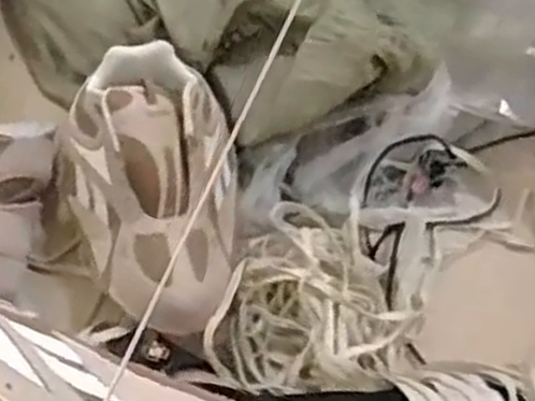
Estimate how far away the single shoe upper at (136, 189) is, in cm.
70.2
